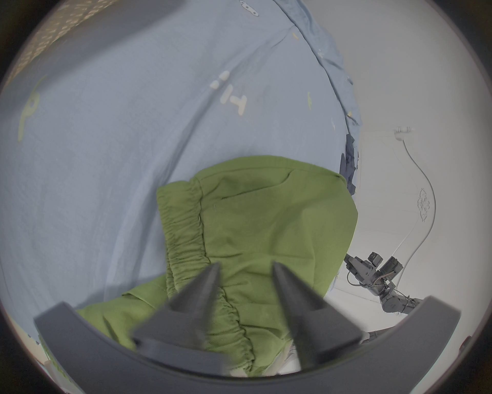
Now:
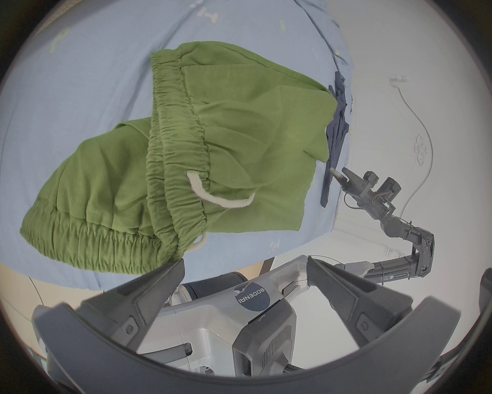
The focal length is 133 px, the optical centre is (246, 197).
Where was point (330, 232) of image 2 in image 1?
[330, 291]
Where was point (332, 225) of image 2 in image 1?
[333, 284]
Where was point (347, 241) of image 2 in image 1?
[347, 300]
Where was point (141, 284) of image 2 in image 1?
on the gripper
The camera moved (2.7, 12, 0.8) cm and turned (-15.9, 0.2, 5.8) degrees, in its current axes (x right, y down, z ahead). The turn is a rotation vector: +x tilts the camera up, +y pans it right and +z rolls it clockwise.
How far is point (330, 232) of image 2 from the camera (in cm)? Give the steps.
In image 1: (330, 291)
Lens distortion: too large to triangulate
Depth ~ 83.5 cm
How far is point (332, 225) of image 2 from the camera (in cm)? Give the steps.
In image 1: (333, 284)
Lens distortion: too large to triangulate
Depth ~ 81.1 cm
